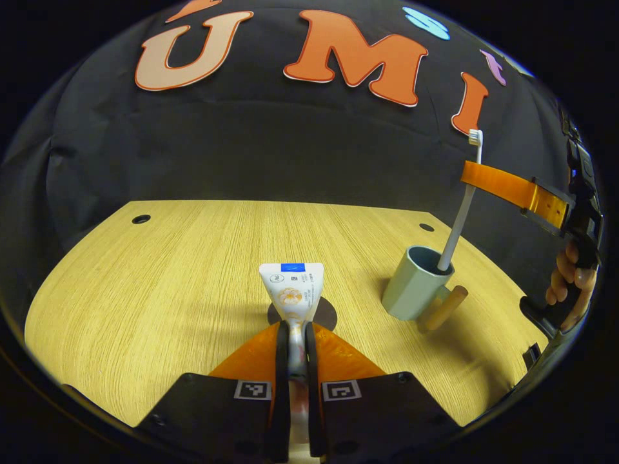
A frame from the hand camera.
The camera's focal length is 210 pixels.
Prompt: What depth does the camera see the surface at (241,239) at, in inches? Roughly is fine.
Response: 15 in or so.

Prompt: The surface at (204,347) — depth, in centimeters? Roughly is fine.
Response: Maybe 17 cm.

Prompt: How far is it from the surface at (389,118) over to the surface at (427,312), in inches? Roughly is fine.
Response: Estimated: 21 in.

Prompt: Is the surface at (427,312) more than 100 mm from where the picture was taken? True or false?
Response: True

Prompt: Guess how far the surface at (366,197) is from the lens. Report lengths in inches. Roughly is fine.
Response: It's about 25 in away.

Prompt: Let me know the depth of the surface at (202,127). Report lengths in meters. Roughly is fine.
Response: The depth is 0.38 m.

